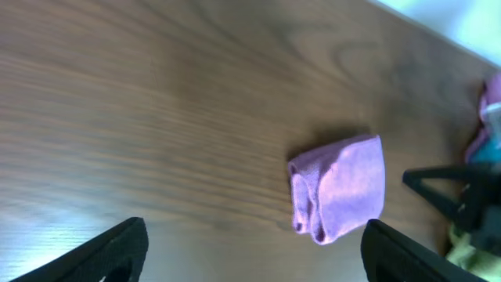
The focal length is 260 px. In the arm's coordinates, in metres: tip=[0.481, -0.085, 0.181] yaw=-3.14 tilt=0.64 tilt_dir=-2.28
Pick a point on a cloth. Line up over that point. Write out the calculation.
Cloth: at (337, 172)
Where the gripper would land: (172, 174)
Offset right in the picture ~ 0.177 m
Offset up in the picture ~ 0.001 m
Picture right, in the arm's axes = (cos(yaw), sin(yaw)) = (cos(-3.14), sin(-3.14)) = (-1.000, -0.002)
Picture up, in the arm's axes = (-sin(yaw), cos(yaw)) = (0.002, -1.000)
Move = offset right * picture right + offset up * picture up = 0.177 * (-1.000, -0.002) + 0.001 * (0.002, -1.000) = (-0.177, -0.001) m
Goal = tip + move = (0.481, -0.085) + (-0.177, -0.001) = (0.304, -0.086) m
Distance to move = sqrt((-0.177)**2 + (-0.001)**2) = 0.177 m
Lined up already (within 0.02 m)? 0.177 >= 0.02, so no
